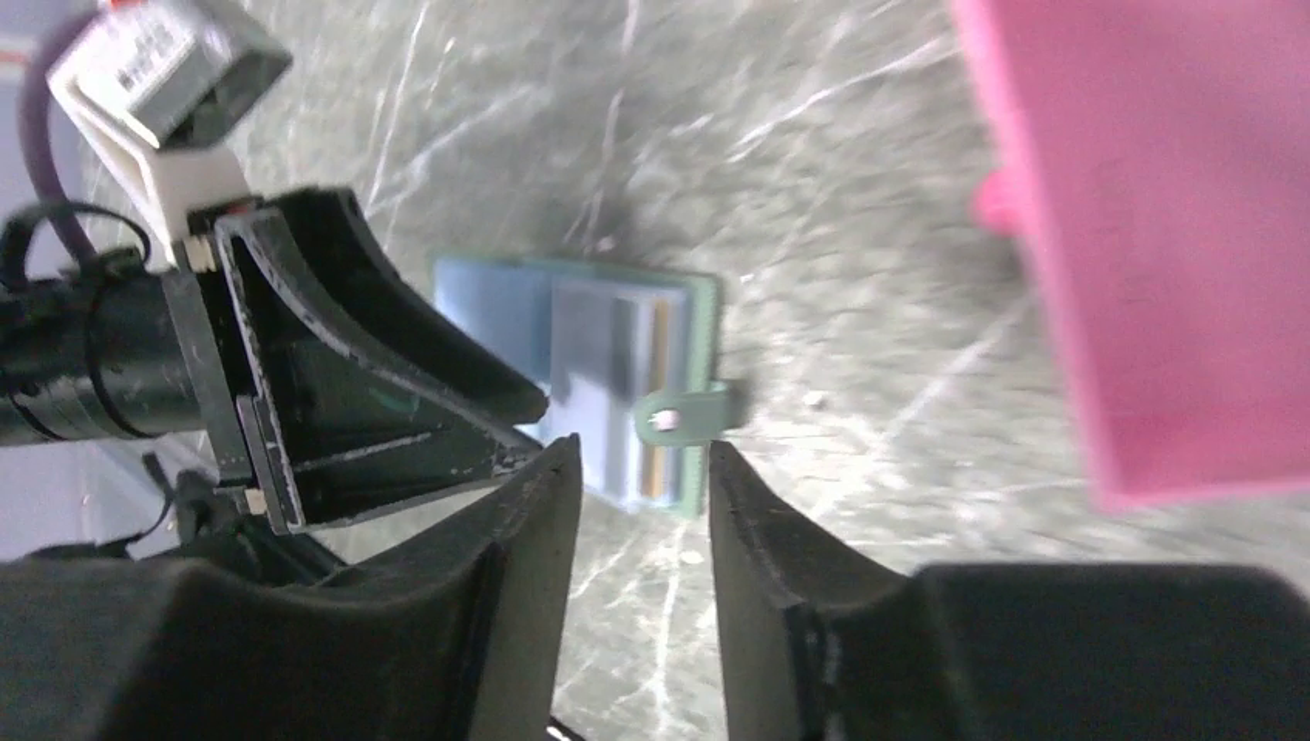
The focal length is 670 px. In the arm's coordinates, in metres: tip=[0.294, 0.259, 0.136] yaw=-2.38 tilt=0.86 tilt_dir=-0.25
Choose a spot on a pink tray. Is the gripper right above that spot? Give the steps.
Pink tray: pixel (1143, 93)
Spot straight below the gripper: (824, 369)
Error right in the picture ≈ 0.091 m
Error up in the picture ≈ 0.088 m
Picture right, in the arm's axes = (cos(yaw), sin(yaw)) = (cos(-2.38), sin(-2.38)) = (-0.724, -0.690)
Picture up, in the arm's axes = (-sin(yaw), cos(yaw)) = (0.690, -0.724)
Move = error right · picture right + error up · picture up = 0.091 · (-0.724, -0.690) + 0.088 · (0.690, -0.724) = (-0.005, -0.127) m
Target = tip + move = (0.294, 0.259) + (-0.005, -0.127) = (0.289, 0.132) m
Distance to move = √((-0.005)² + (-0.127)²) = 0.127 m
Lined up (within 0.02 m)? 0.127 ≥ 0.02, so no
